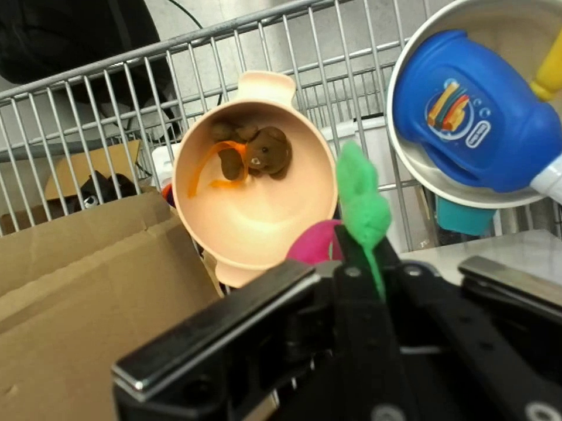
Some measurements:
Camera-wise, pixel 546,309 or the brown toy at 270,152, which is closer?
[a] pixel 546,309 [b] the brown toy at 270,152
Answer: [a] pixel 546,309
